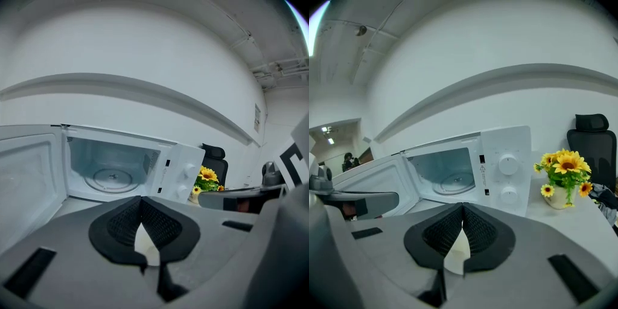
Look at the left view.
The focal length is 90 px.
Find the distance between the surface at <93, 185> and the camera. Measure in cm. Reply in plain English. In this image, the depth of the surface at <93, 185> is roughly 27.5 centimetres.
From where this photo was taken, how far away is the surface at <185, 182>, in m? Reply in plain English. The surface at <185, 182> sits 0.288 metres from the camera.
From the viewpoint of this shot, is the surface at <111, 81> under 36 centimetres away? No
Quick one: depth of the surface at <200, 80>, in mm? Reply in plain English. The depth of the surface at <200, 80> is 813 millimetres.
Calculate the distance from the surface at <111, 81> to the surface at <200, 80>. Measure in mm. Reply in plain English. In the real scene, the surface at <111, 81> and the surface at <200, 80> are separated by 945 millimetres, point to point.
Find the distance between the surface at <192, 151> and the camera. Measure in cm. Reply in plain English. Along the camera's viewing axis, the surface at <192, 151> is 26.4 centimetres out.
